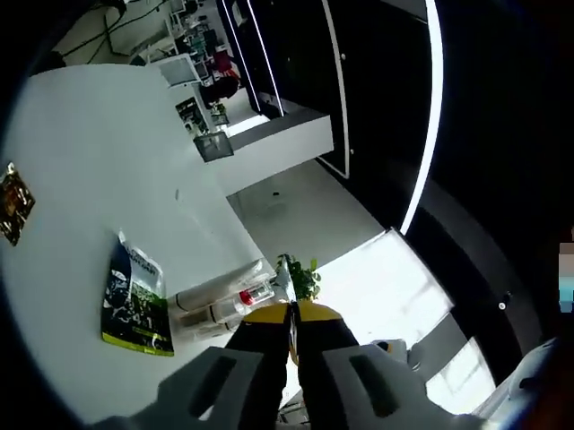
Q: Out of the point at (x=363, y=295) and the red collar at pixel (x=247, y=297), which one is the farther away?
A: point at (x=363, y=295)
Q: how far is the red collar at pixel (x=247, y=297) from the point at (x=363, y=295) in real life
Answer in metres. Roughly is fine.
A: 2.6
Q: The white tube at pixel (x=216, y=287) is less than 0.41 m from camera, true? (yes/no)
A: Yes.
Q: Find the distance between the potted plant at pixel (x=302, y=279) and the camera. Answer in metres. Roughly is fine.
A: 1.1
Q: Find the real distance, not the image one, between the white tube at pixel (x=216, y=287) and the potted plant at pixel (x=302, y=279). Answer in metres. Roughly is fine.
A: 0.9
